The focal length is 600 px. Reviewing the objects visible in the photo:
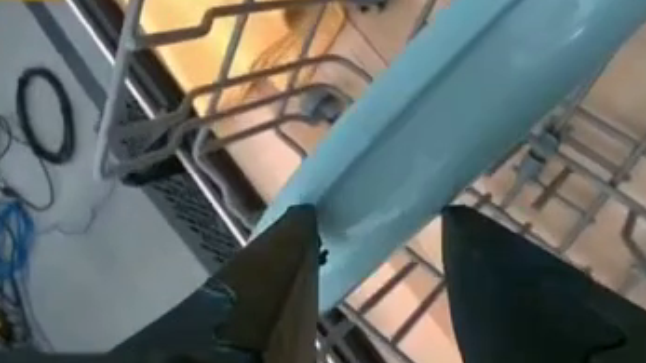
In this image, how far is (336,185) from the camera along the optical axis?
0.106m

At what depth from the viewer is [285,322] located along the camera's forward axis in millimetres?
68

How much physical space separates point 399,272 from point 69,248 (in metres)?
1.944

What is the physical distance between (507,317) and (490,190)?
27.3 centimetres

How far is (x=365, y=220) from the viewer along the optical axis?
10.8 centimetres

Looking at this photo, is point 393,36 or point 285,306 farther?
point 393,36

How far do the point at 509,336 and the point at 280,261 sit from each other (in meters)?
0.032

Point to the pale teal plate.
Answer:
(553,28)

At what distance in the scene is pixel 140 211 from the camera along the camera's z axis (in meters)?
1.836

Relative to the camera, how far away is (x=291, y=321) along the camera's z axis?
0.071m

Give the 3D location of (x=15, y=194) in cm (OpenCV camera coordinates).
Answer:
(-112.2, 4.5, 223.4)

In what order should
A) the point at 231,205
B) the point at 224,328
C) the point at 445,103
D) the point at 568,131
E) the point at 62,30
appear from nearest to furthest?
1. the point at 224,328
2. the point at 445,103
3. the point at 568,131
4. the point at 231,205
5. the point at 62,30

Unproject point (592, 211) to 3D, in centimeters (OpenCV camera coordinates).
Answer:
(14.0, 1.5, 31.1)

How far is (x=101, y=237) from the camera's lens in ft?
6.495

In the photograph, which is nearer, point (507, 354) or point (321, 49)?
point (507, 354)

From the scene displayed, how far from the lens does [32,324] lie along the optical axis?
2.361 meters

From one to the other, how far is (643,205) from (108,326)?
203.0cm

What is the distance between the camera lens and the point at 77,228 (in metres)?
2.054
